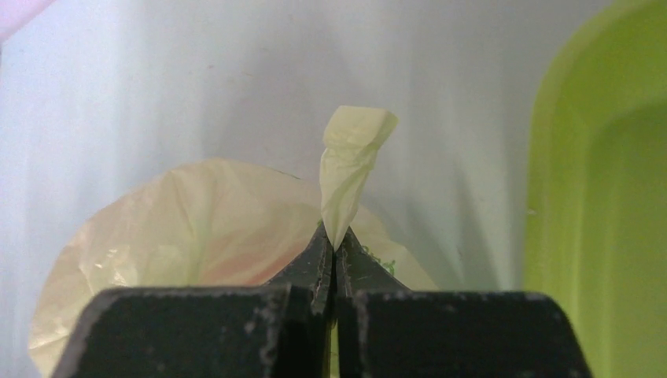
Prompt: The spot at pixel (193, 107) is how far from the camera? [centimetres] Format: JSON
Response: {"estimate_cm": 37.1}

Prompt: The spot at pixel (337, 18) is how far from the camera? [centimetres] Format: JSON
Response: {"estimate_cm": 29.9}

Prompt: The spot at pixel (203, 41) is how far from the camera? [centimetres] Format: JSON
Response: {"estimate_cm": 37.8}

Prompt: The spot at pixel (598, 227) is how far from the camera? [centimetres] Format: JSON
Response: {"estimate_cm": 19.5}

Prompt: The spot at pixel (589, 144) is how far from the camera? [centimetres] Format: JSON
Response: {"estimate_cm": 19.8}

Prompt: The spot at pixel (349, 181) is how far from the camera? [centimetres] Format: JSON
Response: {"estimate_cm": 12.4}

